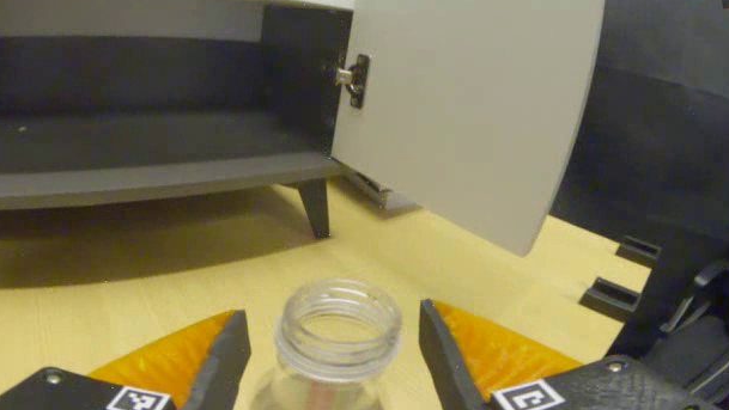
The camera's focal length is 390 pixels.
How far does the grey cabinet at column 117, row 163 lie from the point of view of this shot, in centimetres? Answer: 36.0 centimetres.
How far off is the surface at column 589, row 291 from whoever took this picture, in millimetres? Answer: 461 millimetres.
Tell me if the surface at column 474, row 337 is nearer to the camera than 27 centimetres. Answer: Yes.
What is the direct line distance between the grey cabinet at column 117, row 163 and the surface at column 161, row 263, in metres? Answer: 0.139 metres.
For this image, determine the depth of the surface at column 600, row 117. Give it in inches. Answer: 36.0 inches.
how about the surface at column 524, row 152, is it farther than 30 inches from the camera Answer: No.
